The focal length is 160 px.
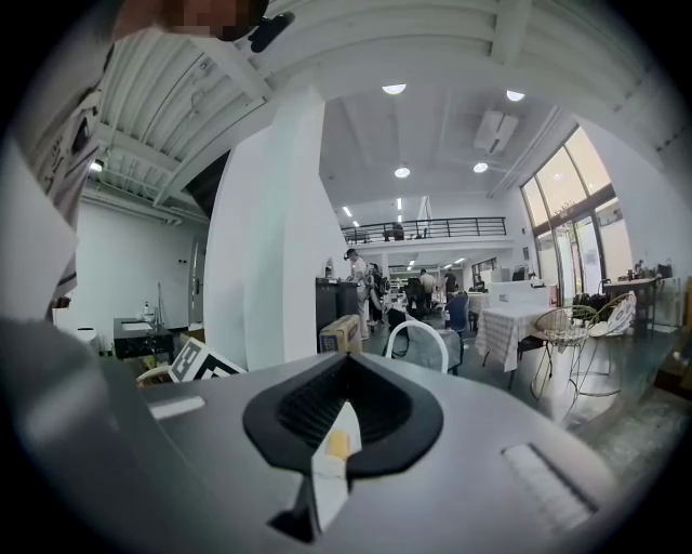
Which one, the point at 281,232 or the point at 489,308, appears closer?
the point at 281,232

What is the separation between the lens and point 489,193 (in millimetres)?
5591

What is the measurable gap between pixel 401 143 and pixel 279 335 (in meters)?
6.537

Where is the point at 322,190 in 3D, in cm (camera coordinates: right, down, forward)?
(-56.4, -172.7, 321.4)

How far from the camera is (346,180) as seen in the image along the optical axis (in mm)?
6358

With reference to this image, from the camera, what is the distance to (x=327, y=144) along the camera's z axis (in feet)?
15.682

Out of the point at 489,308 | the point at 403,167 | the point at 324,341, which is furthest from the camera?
the point at 403,167

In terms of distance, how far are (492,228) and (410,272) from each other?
13.469 feet

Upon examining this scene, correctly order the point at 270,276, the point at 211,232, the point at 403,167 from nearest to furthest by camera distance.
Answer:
the point at 270,276 → the point at 211,232 → the point at 403,167

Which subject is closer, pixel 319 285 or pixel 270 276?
pixel 270 276

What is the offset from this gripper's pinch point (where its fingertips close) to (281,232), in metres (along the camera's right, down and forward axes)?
(-0.245, -0.204, 0.464)

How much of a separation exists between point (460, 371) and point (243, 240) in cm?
270.8

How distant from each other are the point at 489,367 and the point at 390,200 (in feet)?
23.361

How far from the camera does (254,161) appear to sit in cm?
143.7

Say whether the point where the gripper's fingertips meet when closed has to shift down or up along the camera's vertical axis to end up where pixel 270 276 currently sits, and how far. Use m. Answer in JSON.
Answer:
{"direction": "up", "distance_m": 0.039}

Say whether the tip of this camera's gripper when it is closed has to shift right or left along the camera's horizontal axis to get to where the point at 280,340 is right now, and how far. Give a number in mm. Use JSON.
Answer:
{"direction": "left", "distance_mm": 238}

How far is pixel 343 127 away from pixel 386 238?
4.524 metres

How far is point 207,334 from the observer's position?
40.16 inches

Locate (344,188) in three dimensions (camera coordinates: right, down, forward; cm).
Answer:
(-22.7, -375.2, 682.4)

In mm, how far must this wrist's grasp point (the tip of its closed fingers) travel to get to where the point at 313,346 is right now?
690

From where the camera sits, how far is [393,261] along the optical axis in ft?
23.512

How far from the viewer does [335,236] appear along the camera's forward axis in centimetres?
380.3

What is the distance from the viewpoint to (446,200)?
20.235ft

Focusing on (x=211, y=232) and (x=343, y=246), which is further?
(x=343, y=246)

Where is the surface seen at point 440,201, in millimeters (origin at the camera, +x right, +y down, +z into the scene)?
(3977, -3089, 6250)

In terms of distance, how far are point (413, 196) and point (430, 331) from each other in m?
7.665

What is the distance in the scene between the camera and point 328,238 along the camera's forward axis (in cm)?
337.4
